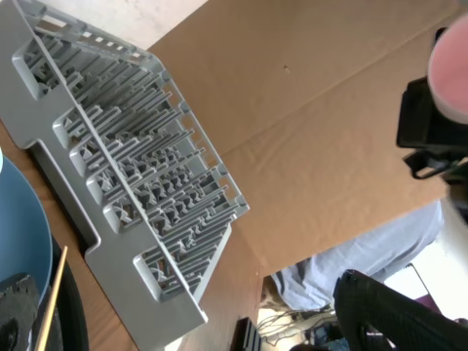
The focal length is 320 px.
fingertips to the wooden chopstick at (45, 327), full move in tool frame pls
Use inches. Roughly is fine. Left by 5 inches, down by 7 inches, forward by 5 inches
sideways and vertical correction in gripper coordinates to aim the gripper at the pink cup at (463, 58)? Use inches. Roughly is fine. Right by 7 inches, up by 2 inches
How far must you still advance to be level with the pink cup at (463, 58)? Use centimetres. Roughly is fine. Approx. 15 centimetres
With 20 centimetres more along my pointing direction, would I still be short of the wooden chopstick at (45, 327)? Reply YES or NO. NO
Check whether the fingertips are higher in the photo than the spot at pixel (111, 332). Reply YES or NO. YES
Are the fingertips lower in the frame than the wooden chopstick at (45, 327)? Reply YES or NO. NO
